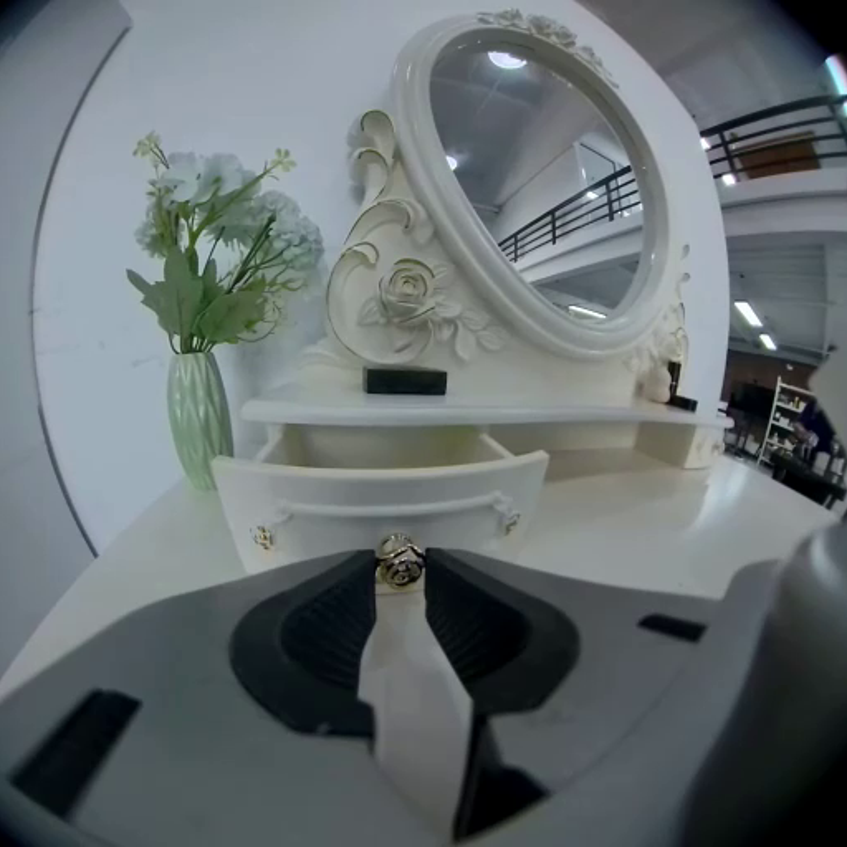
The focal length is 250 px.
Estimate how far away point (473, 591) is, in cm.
6.9
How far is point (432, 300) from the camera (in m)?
0.251
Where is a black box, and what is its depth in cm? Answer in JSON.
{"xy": [406, 382], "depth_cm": 18.8}
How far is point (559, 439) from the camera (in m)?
0.329
